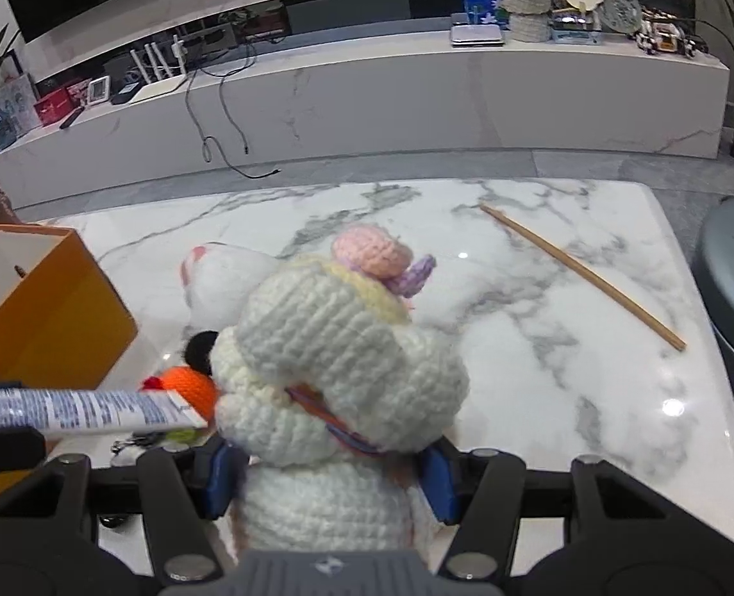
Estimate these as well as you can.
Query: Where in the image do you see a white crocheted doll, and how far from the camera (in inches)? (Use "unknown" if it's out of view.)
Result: <341, 370>, 4.1 in
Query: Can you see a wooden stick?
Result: Yes.
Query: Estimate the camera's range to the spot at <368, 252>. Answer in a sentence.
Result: The distance between the camera and the spot at <368, 252> comes out to 5.4 in.
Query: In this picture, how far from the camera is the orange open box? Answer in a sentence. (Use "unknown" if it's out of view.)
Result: The distance from the camera to the orange open box is 11.0 in.
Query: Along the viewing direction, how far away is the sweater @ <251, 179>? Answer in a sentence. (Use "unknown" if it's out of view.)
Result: unknown
